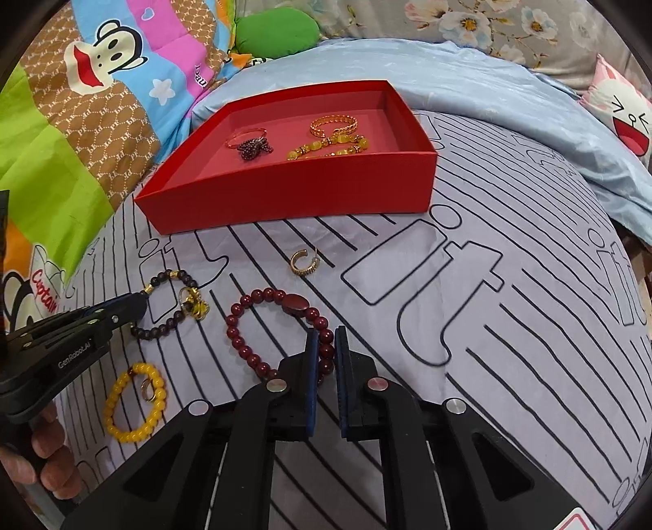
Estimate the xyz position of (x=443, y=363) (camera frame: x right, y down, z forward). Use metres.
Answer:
(0.060, 0.046, 0.115)

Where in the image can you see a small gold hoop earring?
(304,263)

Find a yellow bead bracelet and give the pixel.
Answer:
[135,404]

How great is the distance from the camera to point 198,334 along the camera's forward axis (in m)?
0.144

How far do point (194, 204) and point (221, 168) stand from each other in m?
0.112

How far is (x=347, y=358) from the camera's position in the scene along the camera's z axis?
0.094m

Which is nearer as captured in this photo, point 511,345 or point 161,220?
point 511,345

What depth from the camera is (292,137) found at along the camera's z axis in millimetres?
276

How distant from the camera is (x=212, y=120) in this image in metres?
0.270

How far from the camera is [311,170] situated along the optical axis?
0.480 feet

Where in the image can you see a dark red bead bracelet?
(265, 322)

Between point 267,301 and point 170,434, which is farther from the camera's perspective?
point 267,301

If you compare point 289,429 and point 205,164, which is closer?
point 289,429

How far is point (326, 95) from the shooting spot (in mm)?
290

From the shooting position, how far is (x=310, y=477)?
0.304 feet

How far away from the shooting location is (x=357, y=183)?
0.154 meters

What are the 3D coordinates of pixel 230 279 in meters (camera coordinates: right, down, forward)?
(-0.066, 0.003, 0.164)

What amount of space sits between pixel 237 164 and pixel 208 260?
5.48 inches

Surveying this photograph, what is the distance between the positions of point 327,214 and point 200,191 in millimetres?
96

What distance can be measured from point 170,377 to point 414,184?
0.201m
